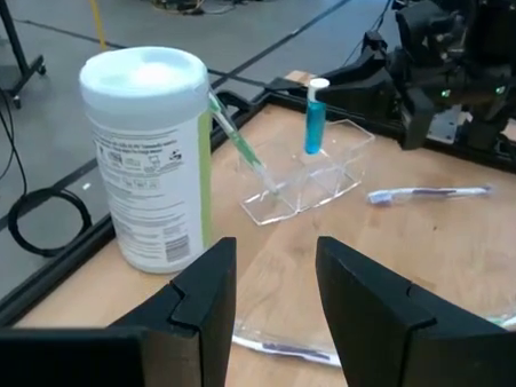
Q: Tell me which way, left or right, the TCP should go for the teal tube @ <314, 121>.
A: Right
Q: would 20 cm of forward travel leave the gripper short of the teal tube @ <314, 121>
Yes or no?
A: Yes
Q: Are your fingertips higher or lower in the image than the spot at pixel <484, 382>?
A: Higher
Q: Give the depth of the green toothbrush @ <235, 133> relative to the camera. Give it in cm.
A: Around 42.3 cm
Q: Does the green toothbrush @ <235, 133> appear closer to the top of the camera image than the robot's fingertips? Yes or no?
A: Yes
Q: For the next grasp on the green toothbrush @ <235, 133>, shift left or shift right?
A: Left
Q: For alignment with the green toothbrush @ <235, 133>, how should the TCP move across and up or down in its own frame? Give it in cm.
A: Left by 1.7 cm and down by 3.4 cm
